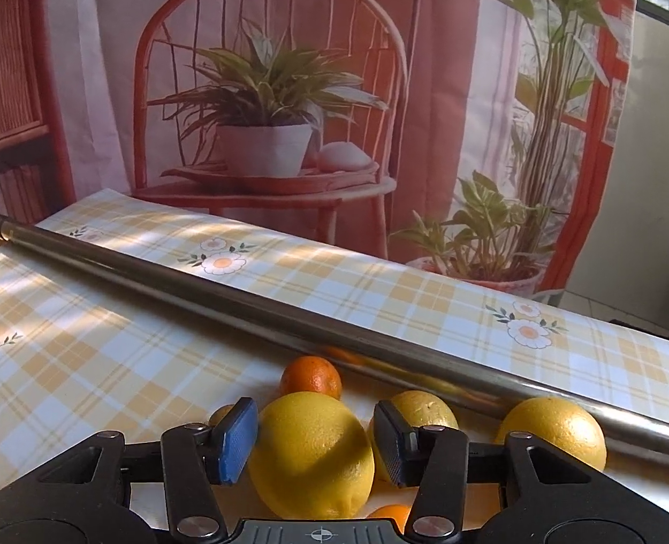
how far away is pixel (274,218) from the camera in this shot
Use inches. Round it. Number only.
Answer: 25
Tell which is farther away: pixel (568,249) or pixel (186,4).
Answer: pixel (568,249)
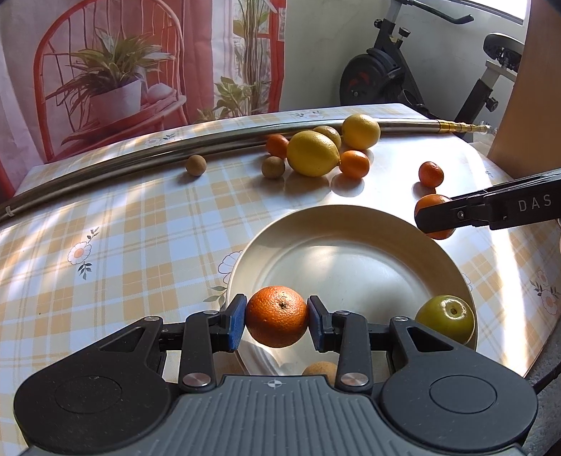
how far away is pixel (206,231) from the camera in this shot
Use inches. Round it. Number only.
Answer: 10
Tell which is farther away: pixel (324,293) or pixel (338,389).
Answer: pixel (324,293)
